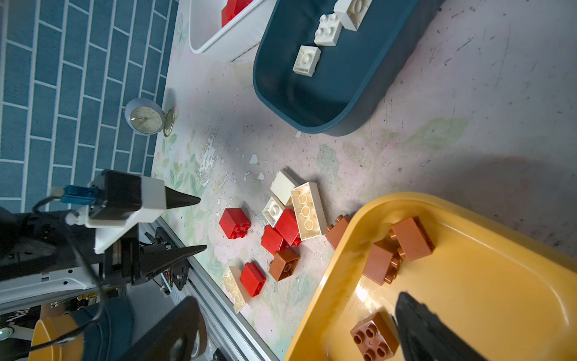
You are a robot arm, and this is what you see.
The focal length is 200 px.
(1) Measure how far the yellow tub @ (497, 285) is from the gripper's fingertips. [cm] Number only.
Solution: 18.1
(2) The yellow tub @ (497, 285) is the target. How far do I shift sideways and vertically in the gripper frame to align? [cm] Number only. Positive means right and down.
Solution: [16.7, 5.1]
